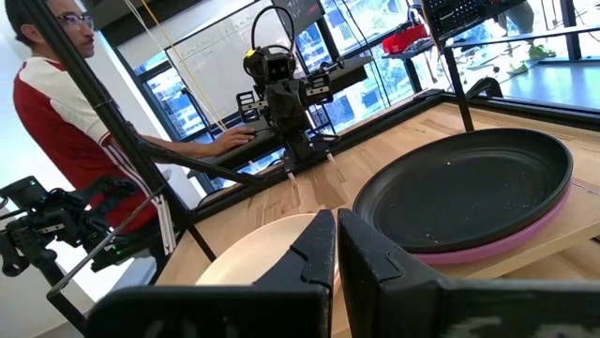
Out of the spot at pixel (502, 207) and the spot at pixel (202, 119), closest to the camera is the spot at pixel (502, 207).
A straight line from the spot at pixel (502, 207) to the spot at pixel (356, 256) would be 23.7 centimetres long.
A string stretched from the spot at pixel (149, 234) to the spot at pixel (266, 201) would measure 36.8 centimetres.
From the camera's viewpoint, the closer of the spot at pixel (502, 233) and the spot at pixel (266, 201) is the spot at pixel (502, 233).
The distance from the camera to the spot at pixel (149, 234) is 81.1 centimetres.
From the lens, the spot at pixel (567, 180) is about 21.5 centimetres away.
